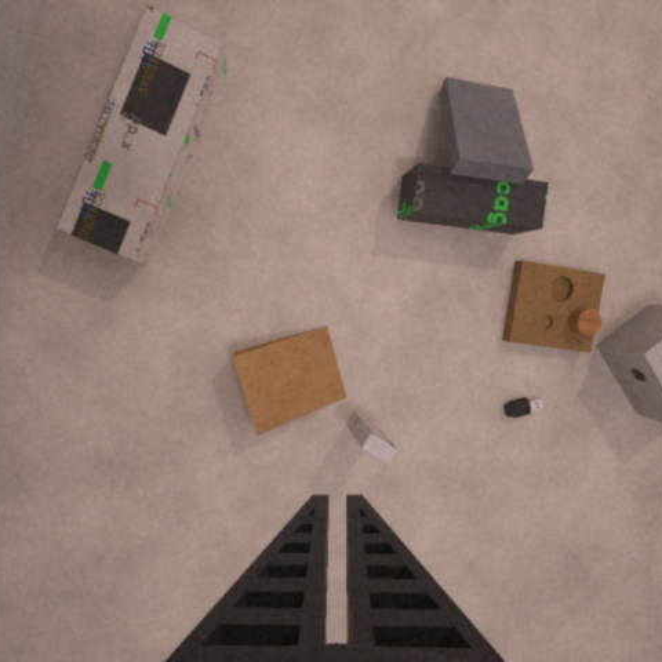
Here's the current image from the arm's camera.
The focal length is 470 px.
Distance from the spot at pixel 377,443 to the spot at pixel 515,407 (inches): 5.4
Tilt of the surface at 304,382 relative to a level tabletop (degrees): 21
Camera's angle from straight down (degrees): 10
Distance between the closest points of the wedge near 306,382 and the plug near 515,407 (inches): 5.2
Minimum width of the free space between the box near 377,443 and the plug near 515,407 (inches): 4.3
